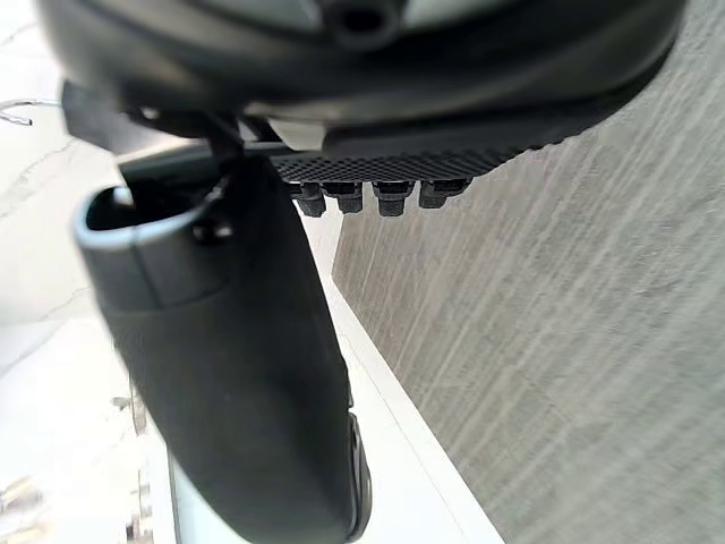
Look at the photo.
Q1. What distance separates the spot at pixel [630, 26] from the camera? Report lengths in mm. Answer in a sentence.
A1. The spot at pixel [630, 26] is at a depth of 43 millimetres.

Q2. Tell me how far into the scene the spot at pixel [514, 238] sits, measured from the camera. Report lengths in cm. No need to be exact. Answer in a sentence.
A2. The estimated depth of the spot at pixel [514, 238] from the camera is 73 centimetres.

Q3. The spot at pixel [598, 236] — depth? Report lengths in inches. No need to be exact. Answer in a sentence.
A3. The spot at pixel [598, 236] has a depth from the camera of 23 inches.

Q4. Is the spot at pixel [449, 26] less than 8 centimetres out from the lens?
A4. Yes.

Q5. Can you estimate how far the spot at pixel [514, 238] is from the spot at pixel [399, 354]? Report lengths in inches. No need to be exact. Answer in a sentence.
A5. The distance separating the spot at pixel [399, 354] and the spot at pixel [514, 238] is roughly 22 inches.

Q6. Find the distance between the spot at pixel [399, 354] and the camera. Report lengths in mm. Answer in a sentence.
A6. From the viewpoint of this photo, the spot at pixel [399, 354] is 1138 millimetres away.

